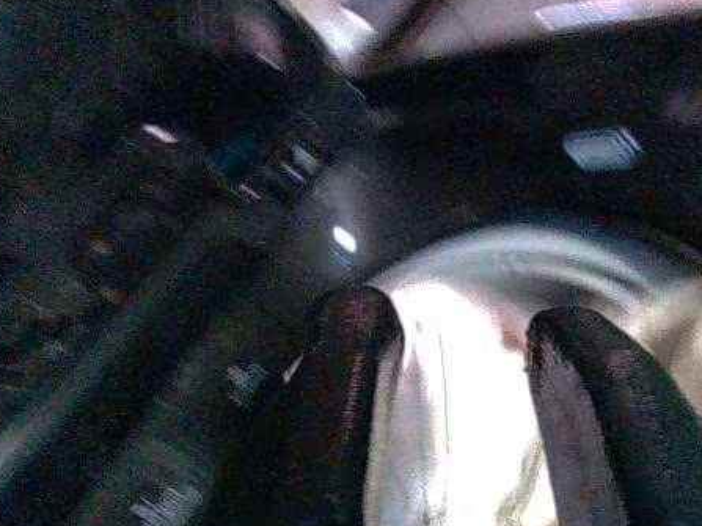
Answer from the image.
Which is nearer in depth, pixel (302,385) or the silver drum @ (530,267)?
pixel (302,385)
